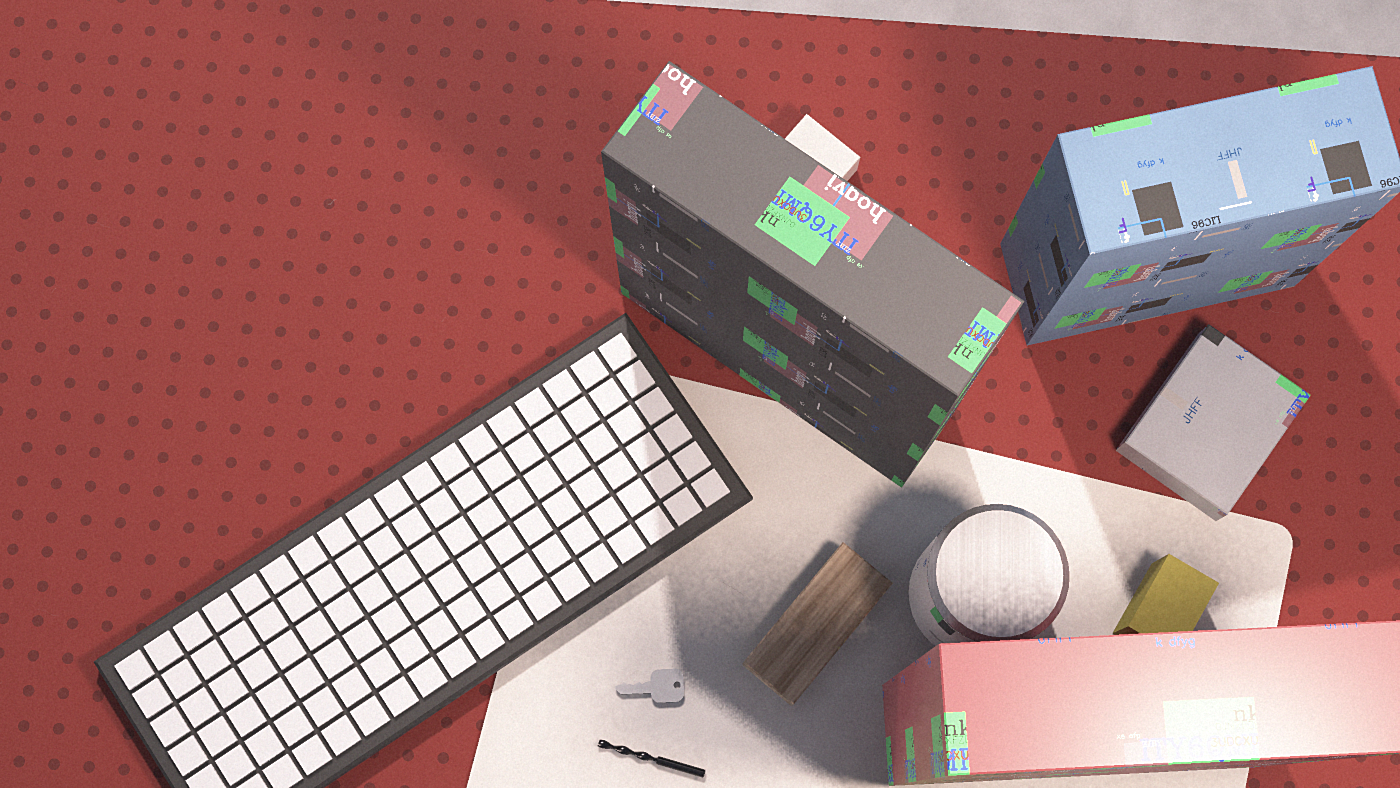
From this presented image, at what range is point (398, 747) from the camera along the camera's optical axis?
121.3cm

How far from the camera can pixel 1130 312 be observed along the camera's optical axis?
1228mm

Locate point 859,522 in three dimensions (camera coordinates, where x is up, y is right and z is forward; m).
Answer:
(-0.073, 0.091, 1.236)

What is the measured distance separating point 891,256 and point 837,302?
0.033 m

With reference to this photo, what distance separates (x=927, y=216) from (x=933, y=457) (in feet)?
0.473

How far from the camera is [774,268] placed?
98.2 cm

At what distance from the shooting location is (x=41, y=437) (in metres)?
1.247

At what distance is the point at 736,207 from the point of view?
38.88 inches

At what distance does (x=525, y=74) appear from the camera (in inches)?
50.78

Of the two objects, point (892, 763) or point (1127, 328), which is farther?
point (1127, 328)

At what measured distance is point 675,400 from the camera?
1.236 meters

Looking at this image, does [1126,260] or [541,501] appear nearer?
[1126,260]

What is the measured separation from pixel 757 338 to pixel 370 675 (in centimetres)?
29.1

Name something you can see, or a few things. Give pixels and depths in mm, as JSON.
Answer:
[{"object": "keyboard", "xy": [428, 575], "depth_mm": 1216}, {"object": "can", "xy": [989, 578], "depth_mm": 1120}]

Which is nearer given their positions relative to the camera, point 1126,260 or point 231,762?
point 1126,260

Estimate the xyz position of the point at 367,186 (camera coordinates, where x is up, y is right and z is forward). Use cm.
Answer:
(12.2, -19.6, 127.6)

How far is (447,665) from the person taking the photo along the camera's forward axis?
120.3 centimetres

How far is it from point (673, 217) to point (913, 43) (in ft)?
1.102
